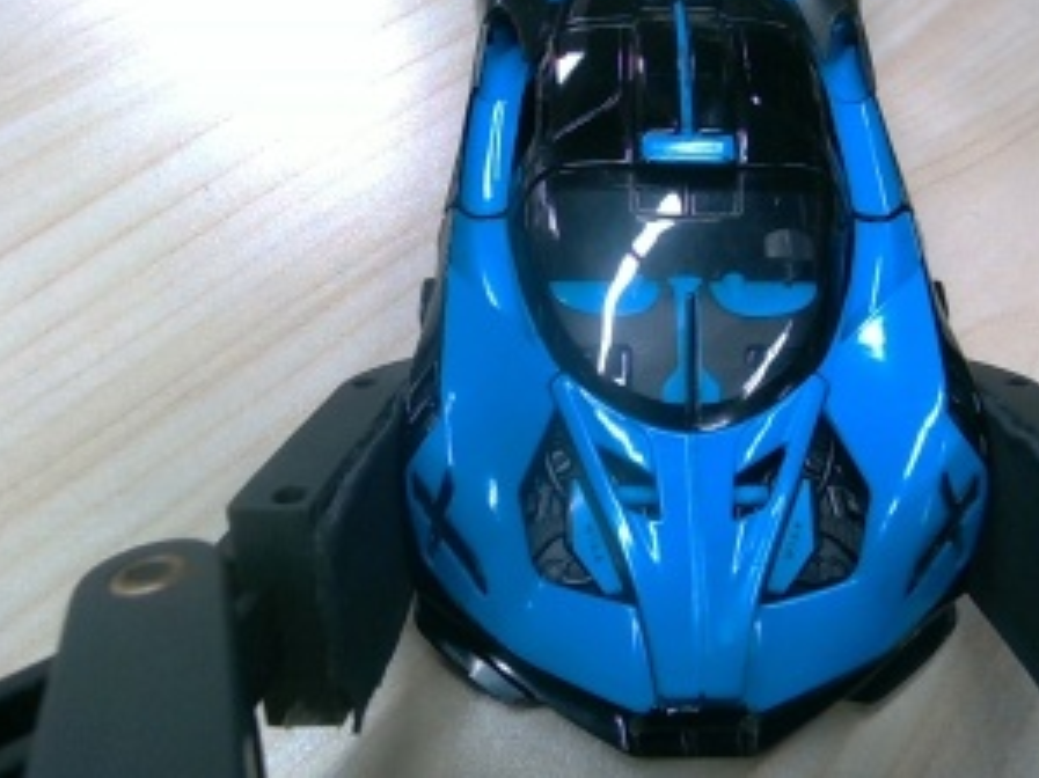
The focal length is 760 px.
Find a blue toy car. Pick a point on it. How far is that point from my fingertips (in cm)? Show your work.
Where the fingertips would meet: at (673, 411), depth ≈ 11.4 cm
Blue toy car: at (696, 474), depth ≈ 7.7 cm
Ahead = object depth - fingertip depth = 7.7 - 11.4 = -3.7 cm
Right of the fingertips ≈ -0.1 cm
Down from the fingertips ≈ 0.4 cm
Distance = sqrt(ahead^2 + right^2 + down^2) = sqrt((-3.7)^2 + (-0.1)^2 + 0.4^2) = 3.7 cm
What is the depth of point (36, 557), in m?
0.103
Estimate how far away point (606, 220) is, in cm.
8.6
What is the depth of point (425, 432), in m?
0.080
